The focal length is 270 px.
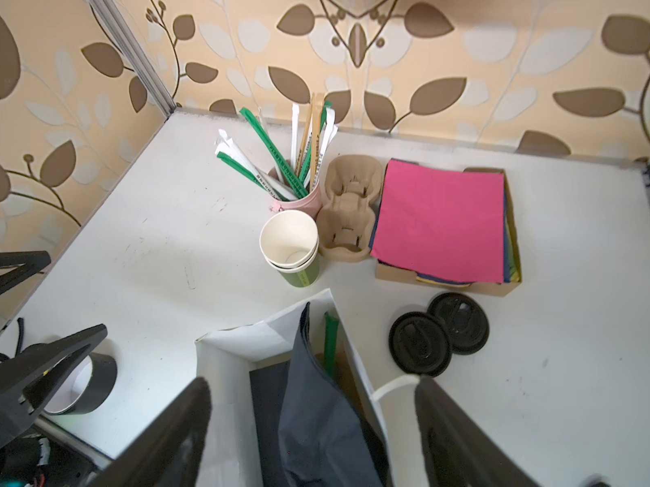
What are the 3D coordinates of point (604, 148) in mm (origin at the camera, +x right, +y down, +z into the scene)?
(550, -177, 559)

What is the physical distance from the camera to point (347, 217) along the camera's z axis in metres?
0.500

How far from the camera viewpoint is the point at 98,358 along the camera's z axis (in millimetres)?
438

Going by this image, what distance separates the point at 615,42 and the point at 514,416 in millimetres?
540

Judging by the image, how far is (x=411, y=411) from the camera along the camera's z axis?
26.2cm

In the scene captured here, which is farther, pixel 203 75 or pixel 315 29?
pixel 203 75

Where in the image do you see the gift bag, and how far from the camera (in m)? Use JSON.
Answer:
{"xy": [235, 341], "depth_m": 0.231}

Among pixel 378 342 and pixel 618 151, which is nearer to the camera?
pixel 378 342

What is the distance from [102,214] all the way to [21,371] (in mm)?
580

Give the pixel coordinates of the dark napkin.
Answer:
(319, 421)

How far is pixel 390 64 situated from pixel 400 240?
1.120 ft

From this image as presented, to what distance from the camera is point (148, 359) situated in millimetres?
465

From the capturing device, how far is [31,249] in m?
0.588

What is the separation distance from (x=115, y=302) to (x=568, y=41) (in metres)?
0.898

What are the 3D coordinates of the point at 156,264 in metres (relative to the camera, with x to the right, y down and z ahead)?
(-0.351, 0.040, 0.551)

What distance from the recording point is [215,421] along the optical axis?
20.3 centimetres

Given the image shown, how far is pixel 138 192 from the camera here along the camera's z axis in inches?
25.64

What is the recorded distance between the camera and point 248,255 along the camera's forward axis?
53.8 centimetres
